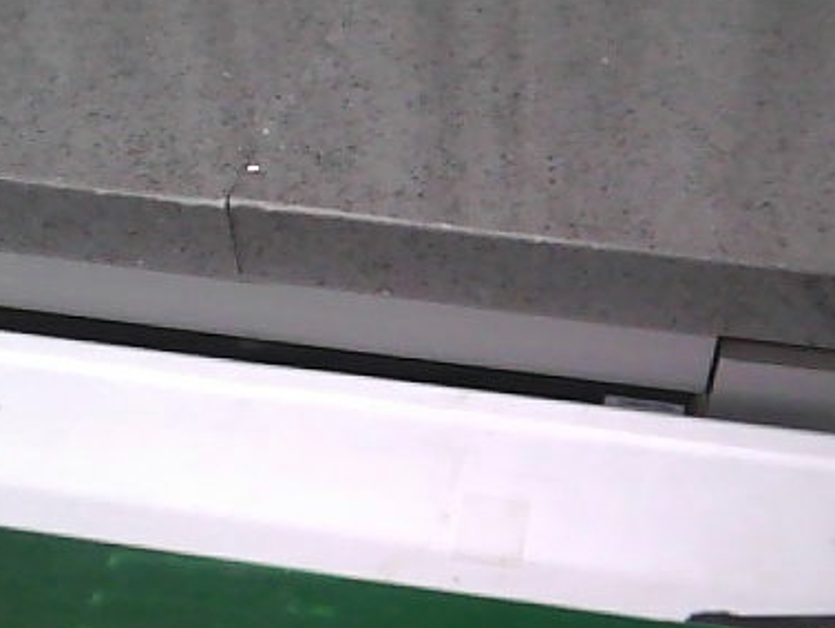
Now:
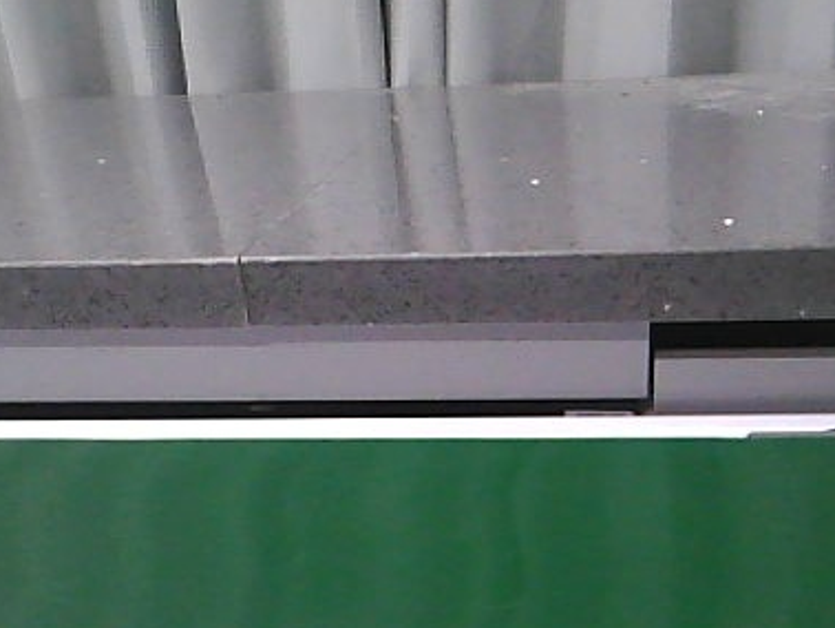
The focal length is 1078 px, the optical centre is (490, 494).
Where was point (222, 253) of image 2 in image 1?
[205, 188]
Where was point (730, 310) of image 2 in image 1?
[822, 336]
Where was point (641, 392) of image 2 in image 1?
[697, 387]
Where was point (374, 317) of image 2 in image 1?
[391, 286]
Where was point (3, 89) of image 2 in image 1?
out of view
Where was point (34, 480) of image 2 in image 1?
out of view
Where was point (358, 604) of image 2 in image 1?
out of view
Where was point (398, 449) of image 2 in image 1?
[412, 604]
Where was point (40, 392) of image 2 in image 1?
out of view
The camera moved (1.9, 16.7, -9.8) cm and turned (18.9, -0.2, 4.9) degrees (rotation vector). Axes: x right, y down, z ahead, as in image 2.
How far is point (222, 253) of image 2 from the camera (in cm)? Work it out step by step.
Match in image 1: (205, 188)
Lens distortion: small
Without the rotation = (205, 188) rotated by (-18.9, 0.2, -4.9) degrees = (209, 575)
Disparity in y = 575 - 253 = 322 px
Pixels from centre = 575 - 494 = 81 px
Depth = (focal length × move down - pixels from centre × move ahead) / disparity = (1078 × 16.7 - 81 × (-9.8)) / 322 = (18002.6 - (-793.8)) / 322 = 18796.4 / 322 = 58.4 cm
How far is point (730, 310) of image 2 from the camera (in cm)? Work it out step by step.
Match in image 1: (822, 336)
Lens distortion: small
Without the rotation = (822, 336) rotated by (-18.9, 0.2, -4.9) degrees = (827, 666)
Disparity in y = 666 - 310 = 356 px
Pixels from centre = 666 - 494 = 172 px
Depth = (focal length × move down - pixels from centre × move ahead) / disparity = (1078 × 16.7 - 172 × (-9.8)) / 356 = (18002.6 - (-1685.6)) / 356 = 19688.2 / 356 = 55.3 cm
